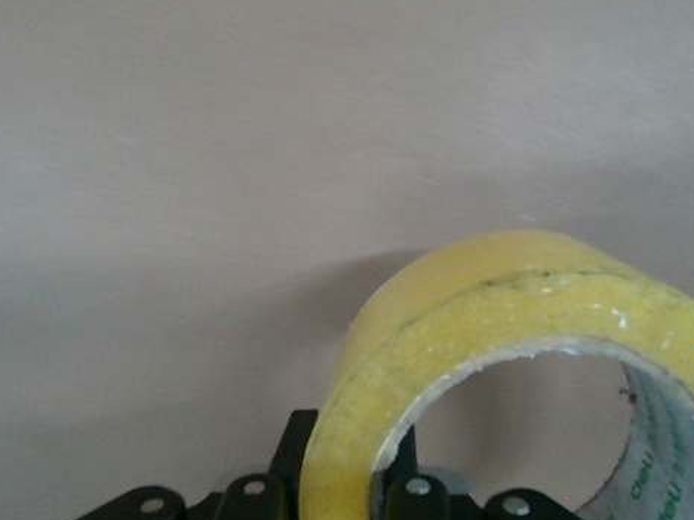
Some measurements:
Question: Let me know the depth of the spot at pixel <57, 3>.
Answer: 20.7cm.

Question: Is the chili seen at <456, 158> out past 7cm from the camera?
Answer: I can't spot any chili.

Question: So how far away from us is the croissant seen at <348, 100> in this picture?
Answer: This image doesn't seem to have a croissant in it.

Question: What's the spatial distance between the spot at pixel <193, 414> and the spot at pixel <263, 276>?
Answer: Best guess: 5.9cm.

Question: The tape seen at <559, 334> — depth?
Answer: Maybe 11.2cm.

